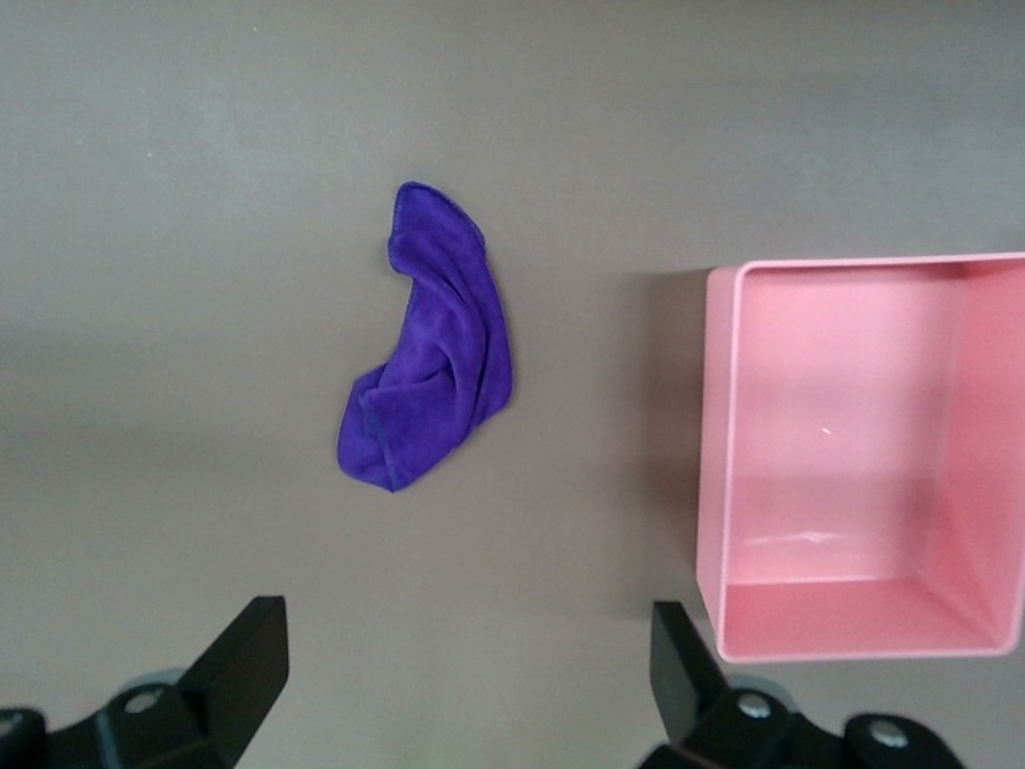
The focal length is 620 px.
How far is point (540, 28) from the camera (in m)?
0.48
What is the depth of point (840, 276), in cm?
52.2
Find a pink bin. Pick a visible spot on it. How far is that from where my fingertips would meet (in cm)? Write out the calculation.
Where the fingertips would meet: at (475, 612), depth ~ 16.4 cm
Pink bin: at (862, 516), depth ~ 57.4 cm
Forward = object depth - fingertip depth = 57.4 - 16.4 = 41.0 cm
Right of the fingertips ~ 33.4 cm
Down from the fingertips ~ 6.1 cm
Distance = sqrt(forward**2 + right**2 + down**2) = sqrt(41.0**2 + 33.4**2 + 6.1**2) = 53.2 cm
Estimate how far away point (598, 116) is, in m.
0.50
